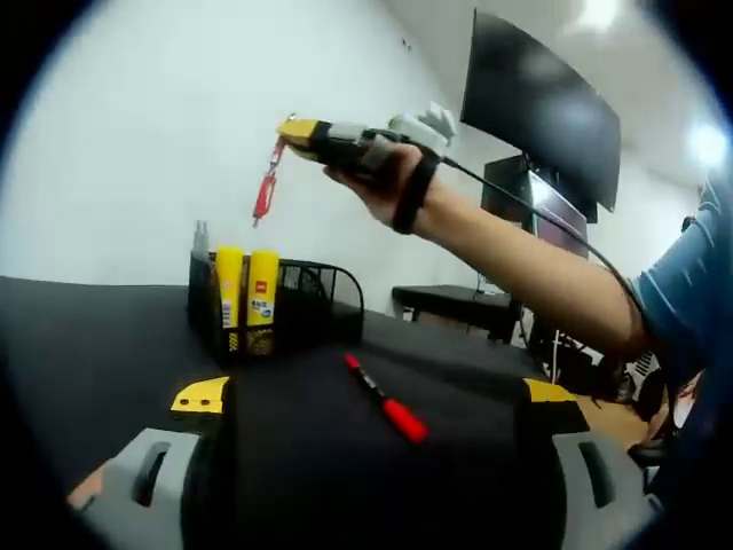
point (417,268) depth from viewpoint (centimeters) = 132.2
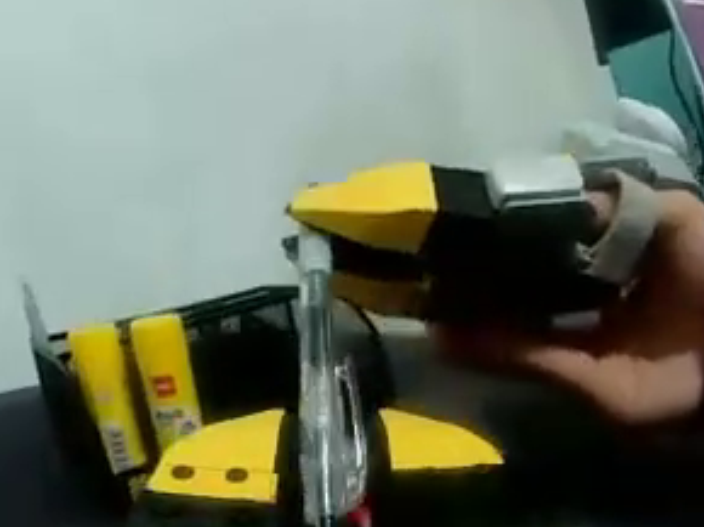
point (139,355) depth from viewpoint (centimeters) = 26.5
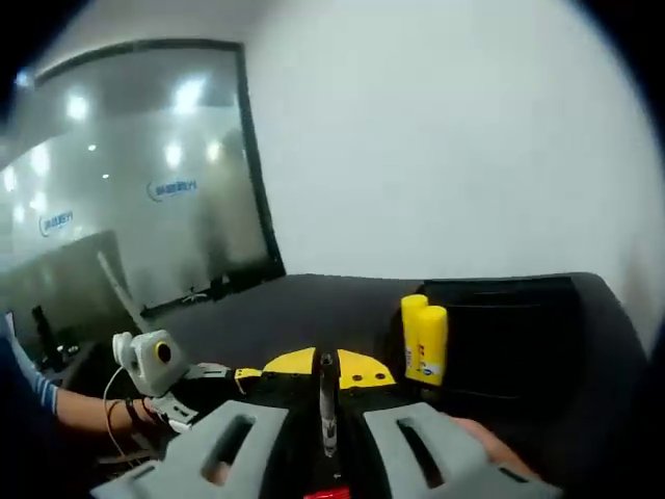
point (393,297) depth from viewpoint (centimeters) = 51.6
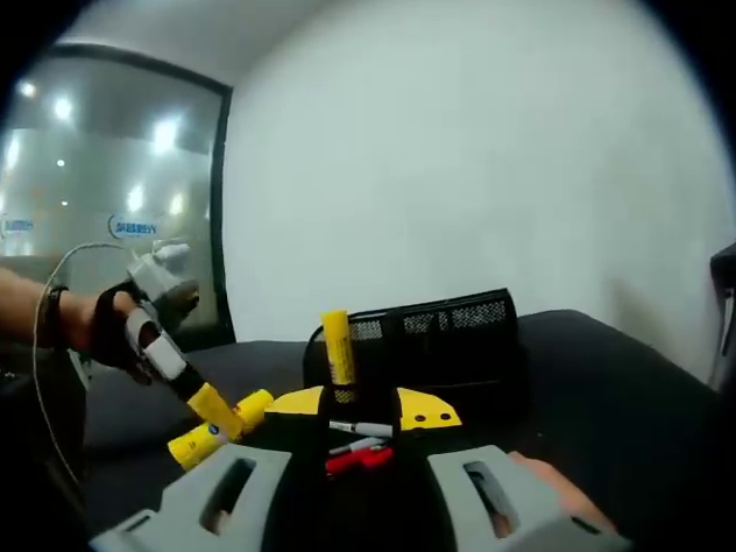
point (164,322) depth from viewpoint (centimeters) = 16.3
